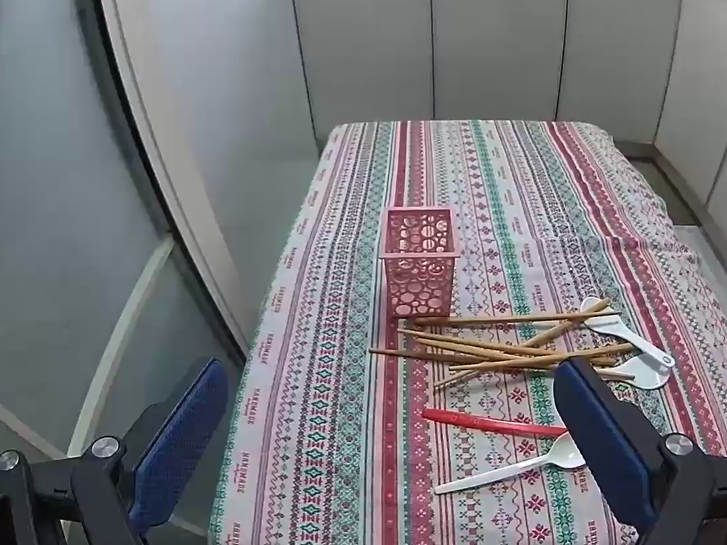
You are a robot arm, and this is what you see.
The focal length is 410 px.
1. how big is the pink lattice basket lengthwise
11.8 cm
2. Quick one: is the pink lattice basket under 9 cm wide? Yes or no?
yes
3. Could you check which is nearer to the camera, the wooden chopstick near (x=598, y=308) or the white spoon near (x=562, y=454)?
the white spoon
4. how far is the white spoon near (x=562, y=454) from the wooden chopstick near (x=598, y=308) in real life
18.9 cm
